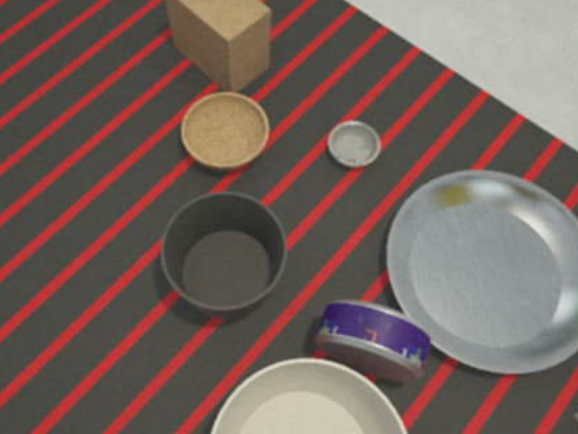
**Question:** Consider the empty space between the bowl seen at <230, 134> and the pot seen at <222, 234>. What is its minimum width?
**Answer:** approx. 48 millimeters

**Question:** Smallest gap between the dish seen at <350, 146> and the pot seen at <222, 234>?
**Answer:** approx. 105 millimeters

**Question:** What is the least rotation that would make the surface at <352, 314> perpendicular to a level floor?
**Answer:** approx. 56 deg

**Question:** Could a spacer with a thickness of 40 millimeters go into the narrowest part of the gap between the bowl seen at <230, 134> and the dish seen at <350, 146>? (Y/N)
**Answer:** Y

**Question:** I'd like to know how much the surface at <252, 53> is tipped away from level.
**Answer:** approx. 90 deg

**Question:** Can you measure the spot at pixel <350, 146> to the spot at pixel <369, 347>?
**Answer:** approx. 228 millimeters

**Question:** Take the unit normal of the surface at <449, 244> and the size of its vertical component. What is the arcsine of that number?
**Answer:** approx. 90 deg

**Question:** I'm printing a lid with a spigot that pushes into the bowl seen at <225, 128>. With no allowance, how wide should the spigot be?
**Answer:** approx. 77 millimeters

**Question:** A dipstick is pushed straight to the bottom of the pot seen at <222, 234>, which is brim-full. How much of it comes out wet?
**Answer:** approx. 60 millimeters

